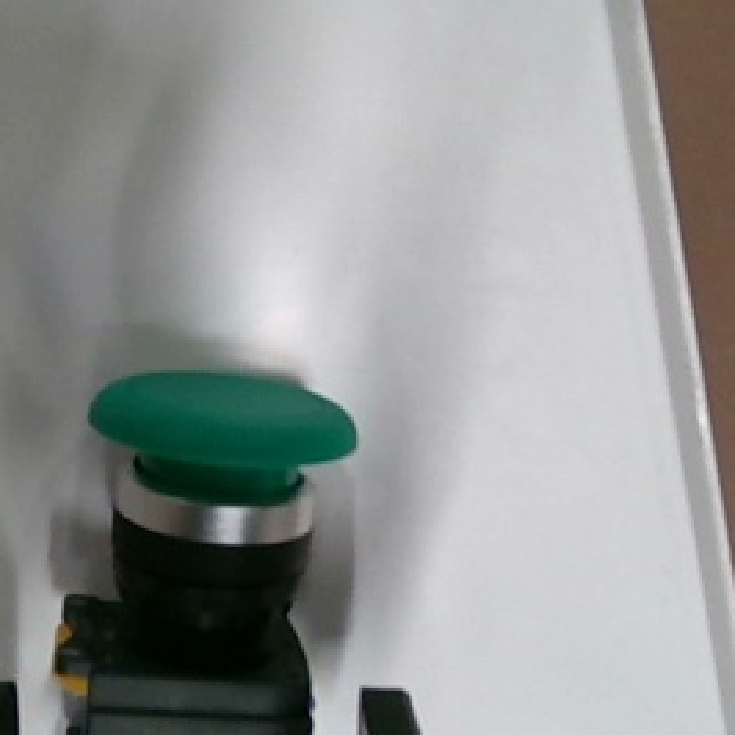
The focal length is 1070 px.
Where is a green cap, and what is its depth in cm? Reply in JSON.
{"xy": [230, 437], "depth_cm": 15.6}
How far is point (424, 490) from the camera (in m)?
0.183
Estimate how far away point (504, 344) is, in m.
0.182
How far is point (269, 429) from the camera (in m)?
0.158
